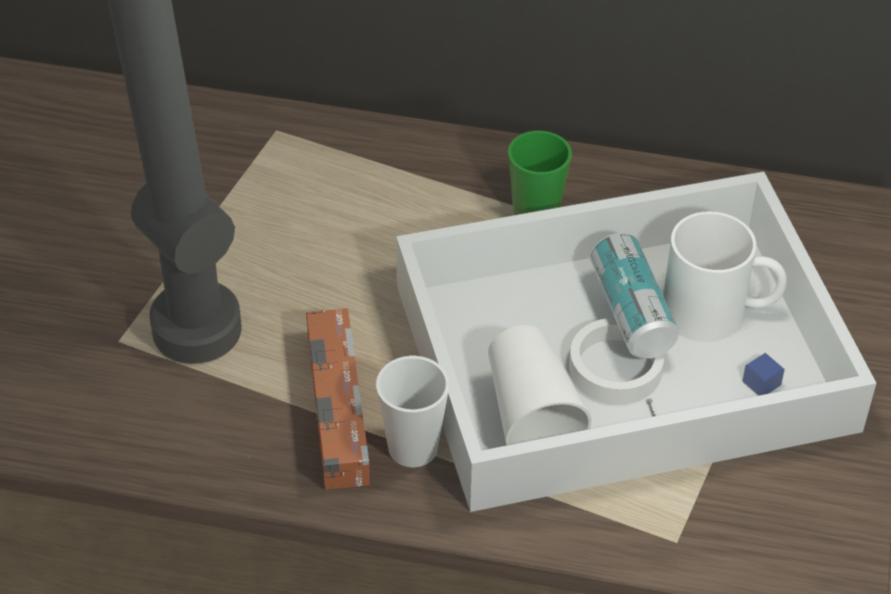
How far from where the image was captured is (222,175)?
2.098m

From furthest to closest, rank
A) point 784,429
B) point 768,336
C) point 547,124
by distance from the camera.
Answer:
1. point 547,124
2. point 768,336
3. point 784,429

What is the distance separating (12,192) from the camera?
2077 millimetres

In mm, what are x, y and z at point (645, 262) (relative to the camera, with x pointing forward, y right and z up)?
(1916, 203, 35)

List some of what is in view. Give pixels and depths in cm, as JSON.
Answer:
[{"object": "cup", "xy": [533, 388], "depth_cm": 178.7}]

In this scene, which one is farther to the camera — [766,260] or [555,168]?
[555,168]

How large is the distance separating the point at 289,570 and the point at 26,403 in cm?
87.3

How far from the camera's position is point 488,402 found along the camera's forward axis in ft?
6.165

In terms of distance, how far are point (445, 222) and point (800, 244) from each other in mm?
383

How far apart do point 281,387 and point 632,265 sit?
0.373 m

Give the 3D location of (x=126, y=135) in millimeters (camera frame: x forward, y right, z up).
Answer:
(2141, -361, 183)

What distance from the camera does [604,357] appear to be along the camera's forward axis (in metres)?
1.920

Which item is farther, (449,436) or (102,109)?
(102,109)

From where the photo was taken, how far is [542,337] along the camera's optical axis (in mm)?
1850

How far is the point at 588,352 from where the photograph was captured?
75.78 inches

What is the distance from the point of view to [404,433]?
1781 millimetres

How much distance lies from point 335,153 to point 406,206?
0.116 m

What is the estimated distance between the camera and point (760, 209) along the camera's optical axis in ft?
6.552
